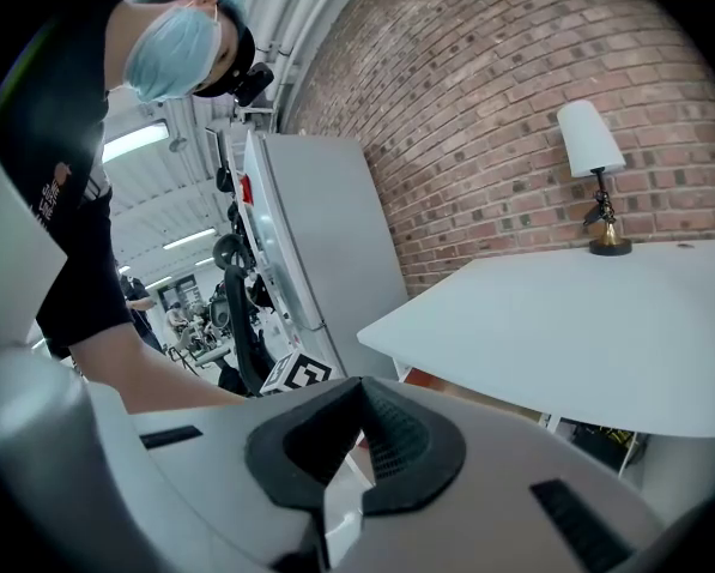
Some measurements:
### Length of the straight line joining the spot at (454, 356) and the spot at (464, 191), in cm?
66.8 cm

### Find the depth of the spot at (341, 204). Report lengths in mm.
769 mm

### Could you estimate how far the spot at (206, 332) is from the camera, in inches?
139.5 in

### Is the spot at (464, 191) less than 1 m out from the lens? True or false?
true

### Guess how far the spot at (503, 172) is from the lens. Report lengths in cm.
45.2 cm

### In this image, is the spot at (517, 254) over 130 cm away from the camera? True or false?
false

